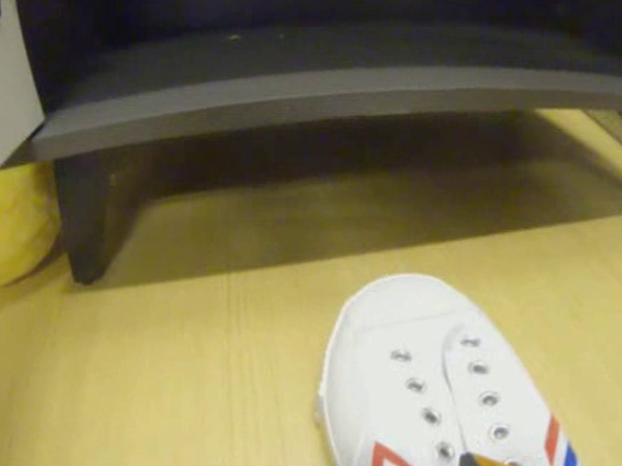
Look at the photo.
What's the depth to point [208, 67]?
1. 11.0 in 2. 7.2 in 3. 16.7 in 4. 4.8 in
1. 11.0 in
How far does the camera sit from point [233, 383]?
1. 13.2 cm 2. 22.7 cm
2. 22.7 cm
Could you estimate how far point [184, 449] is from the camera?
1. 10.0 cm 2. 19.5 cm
2. 19.5 cm
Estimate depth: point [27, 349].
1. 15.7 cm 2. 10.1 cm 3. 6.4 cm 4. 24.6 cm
4. 24.6 cm
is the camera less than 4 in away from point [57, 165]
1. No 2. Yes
1. No
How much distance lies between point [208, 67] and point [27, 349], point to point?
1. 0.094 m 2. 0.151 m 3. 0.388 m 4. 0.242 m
4. 0.242 m
